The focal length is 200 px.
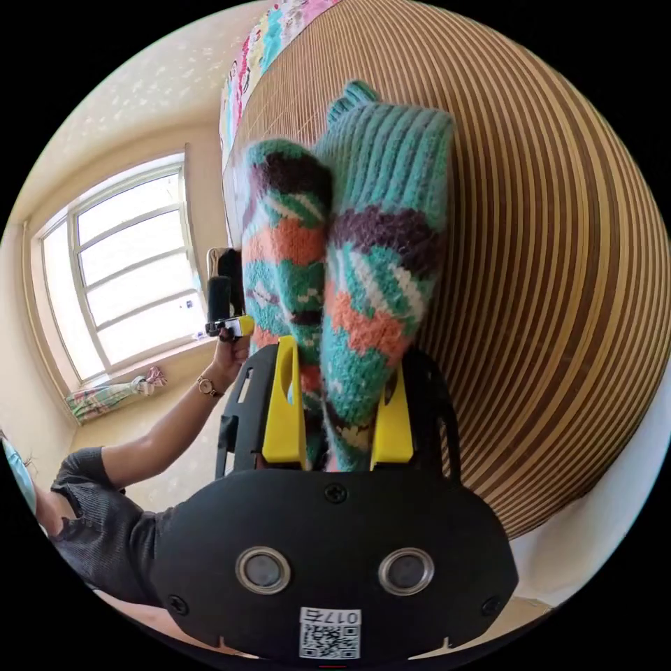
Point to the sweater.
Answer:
(349, 266)

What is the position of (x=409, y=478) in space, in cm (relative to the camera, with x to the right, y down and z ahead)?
(2.1, 3.9, 4.6)

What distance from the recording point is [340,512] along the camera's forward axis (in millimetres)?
39

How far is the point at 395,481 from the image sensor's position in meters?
0.046

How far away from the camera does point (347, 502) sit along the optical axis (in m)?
0.042

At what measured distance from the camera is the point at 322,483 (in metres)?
0.046

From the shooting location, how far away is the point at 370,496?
0.140 feet

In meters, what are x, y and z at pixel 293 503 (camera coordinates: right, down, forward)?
(-0.011, 0.042, 0.041)

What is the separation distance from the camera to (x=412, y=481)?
4.5cm

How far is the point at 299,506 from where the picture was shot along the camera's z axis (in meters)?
0.040

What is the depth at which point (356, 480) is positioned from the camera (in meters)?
0.047
